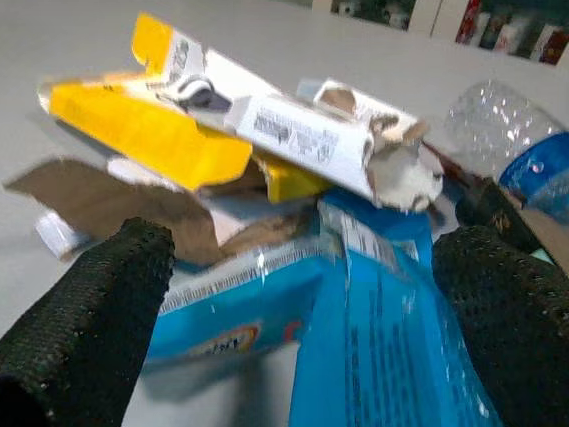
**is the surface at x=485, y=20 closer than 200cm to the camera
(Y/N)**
Y.

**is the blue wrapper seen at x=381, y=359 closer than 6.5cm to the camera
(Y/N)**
N.

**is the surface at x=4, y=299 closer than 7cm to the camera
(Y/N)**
N.

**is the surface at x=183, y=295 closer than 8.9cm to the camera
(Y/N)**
N.

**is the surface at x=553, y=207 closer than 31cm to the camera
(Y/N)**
Y.

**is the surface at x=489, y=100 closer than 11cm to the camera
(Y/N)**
N.

